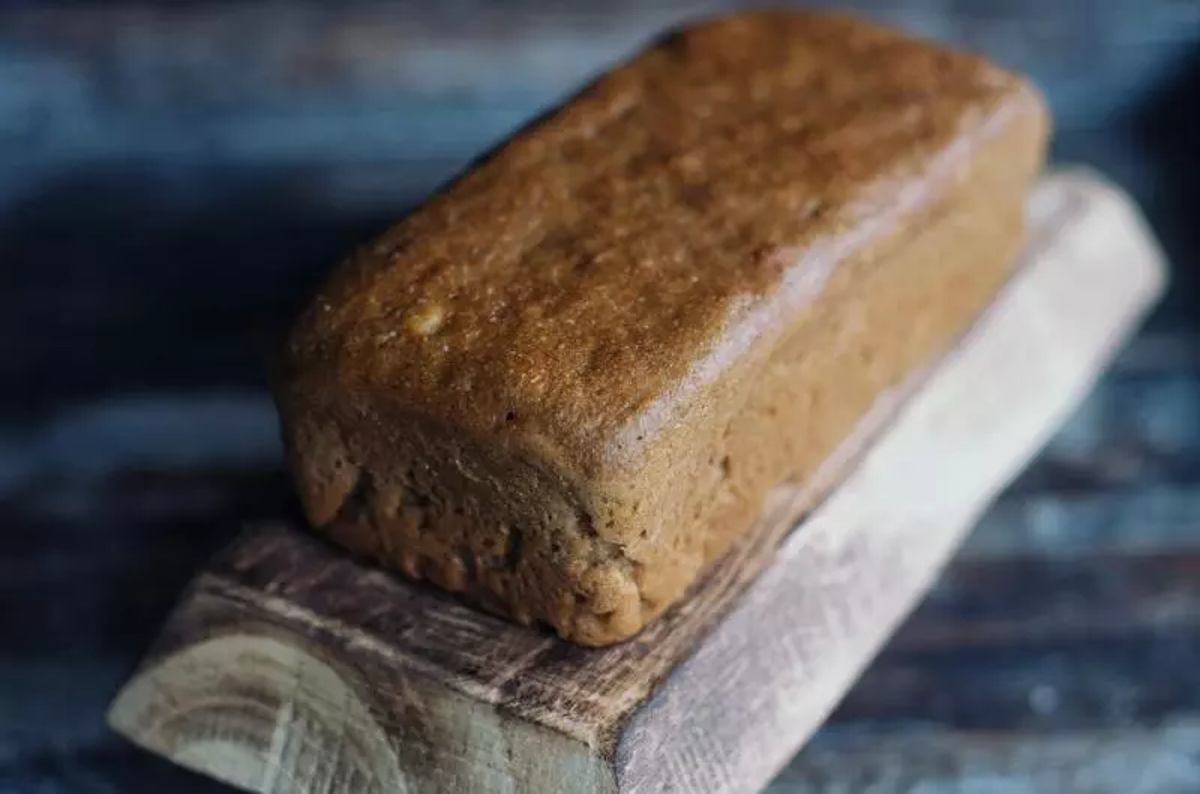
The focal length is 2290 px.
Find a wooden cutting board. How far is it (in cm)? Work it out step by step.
Position in the image: (687, 676)
Opposite edges: (185, 766), (1160, 285)
Apparent span = √((1160 − 185)² + (766 − 285)²) = 1087 px
Actual span ≈ 23.7 cm
Distance from the camera = focal length × actual span ÷ apparent span = 2290 × 23.7 ÷ 1087 = 49.9 cm
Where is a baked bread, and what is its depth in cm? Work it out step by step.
Position in the image: (656, 311)
Opposite edges: (326, 533), (1016, 77)
Apparent span = √((1016 − 326)² + (533 − 77)²) = 827 px
Actual span ≈ 18.1 cm
Distance from the camera = focal length × actual span ÷ apparent span = 2290 × 18.1 ÷ 827 = 50.1 cm
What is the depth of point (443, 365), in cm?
47.3
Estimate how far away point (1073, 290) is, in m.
0.612
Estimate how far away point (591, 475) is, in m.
0.460
